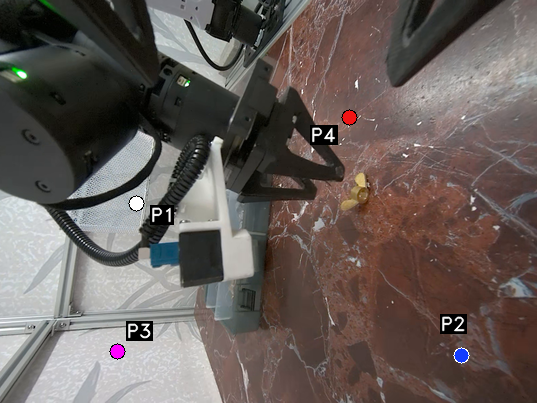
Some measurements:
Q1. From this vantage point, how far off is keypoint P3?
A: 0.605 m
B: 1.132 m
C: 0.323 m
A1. A: 0.605 m

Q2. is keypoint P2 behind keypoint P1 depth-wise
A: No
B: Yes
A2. A: No

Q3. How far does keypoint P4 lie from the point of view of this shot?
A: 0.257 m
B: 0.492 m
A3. A: 0.257 m

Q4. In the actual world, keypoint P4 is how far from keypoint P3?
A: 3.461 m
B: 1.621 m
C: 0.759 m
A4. C: 0.759 m

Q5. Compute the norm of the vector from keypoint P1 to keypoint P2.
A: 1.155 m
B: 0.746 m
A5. B: 0.746 m

